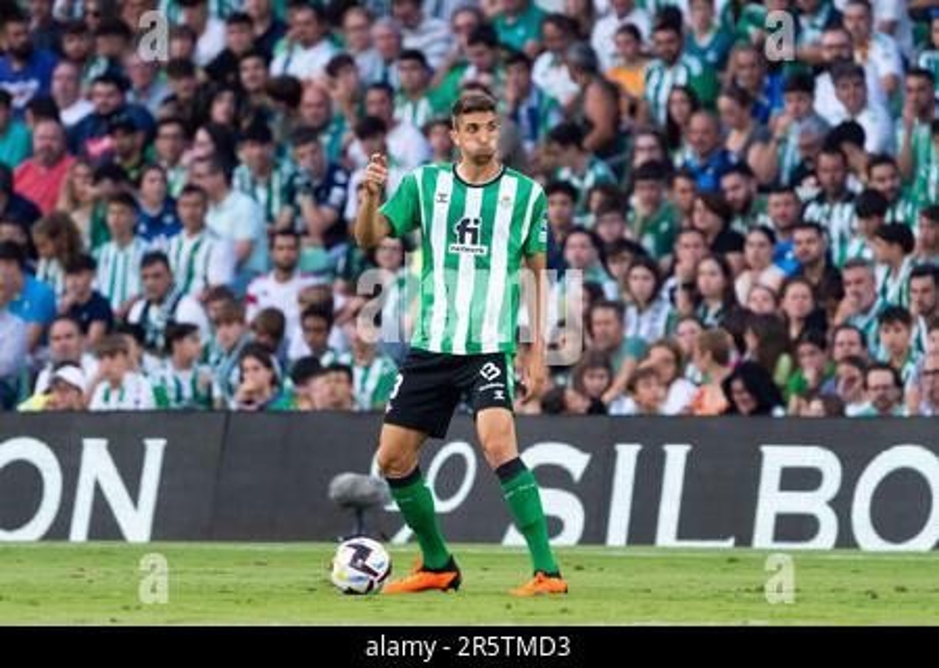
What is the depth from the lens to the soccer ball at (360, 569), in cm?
1404.7
